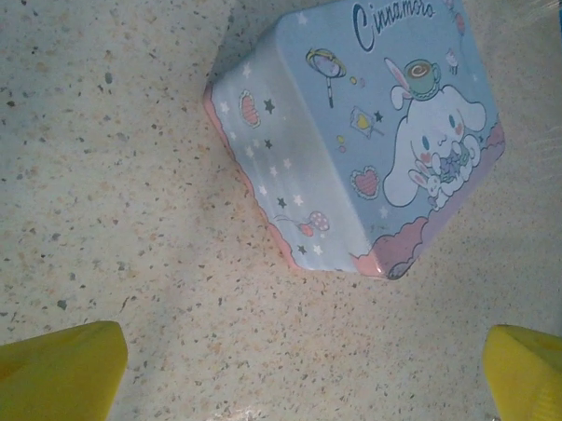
How long is a straight line from the fingertips to the pastel blue cartoon tin box seen at column 357, row 120? No need to be exact. Say it as you would aloud. Eleven centimetres.
